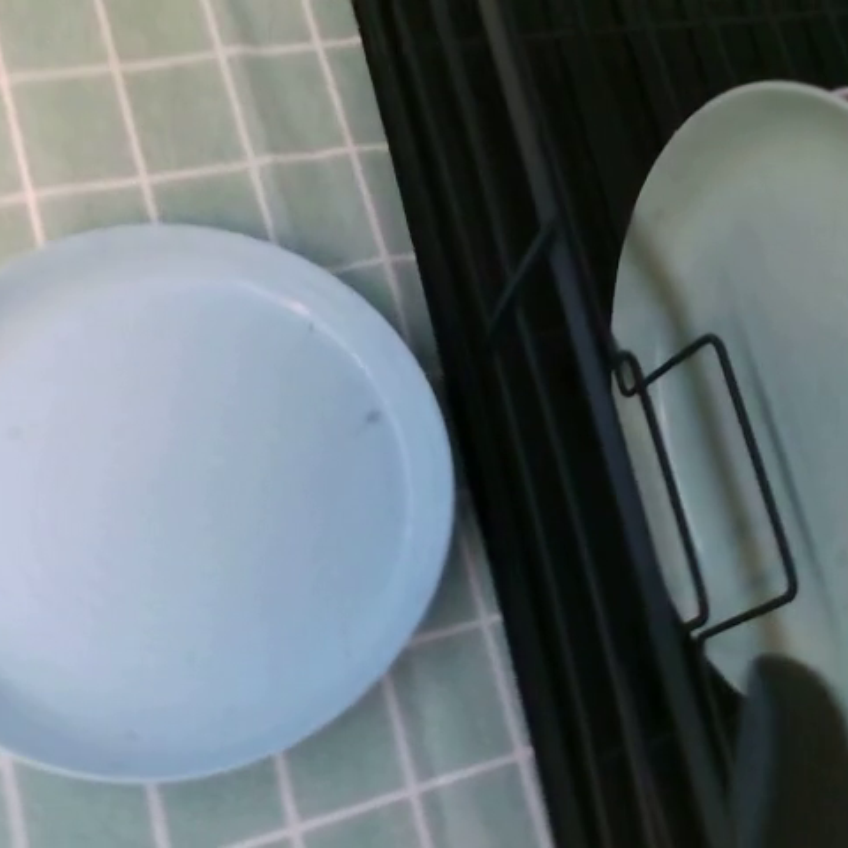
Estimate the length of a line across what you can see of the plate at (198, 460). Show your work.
Real span ≈ 19.5 cm
Opposite edges: (197, 228), (197, 774)
Span in the image = 774 - 228 = 546 px
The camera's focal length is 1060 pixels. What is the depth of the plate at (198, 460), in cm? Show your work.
Depth = focal length · real span / span in the image = 1060 · 19.5 / 546 = 37.9 cm
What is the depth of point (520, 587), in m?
0.393
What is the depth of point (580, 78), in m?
0.454
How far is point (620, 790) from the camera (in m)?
0.371
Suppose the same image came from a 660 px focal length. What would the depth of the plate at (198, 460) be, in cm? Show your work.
Depth = focal length · real span / span in the image = 660 · 19.5 / 546 = 23.6 cm
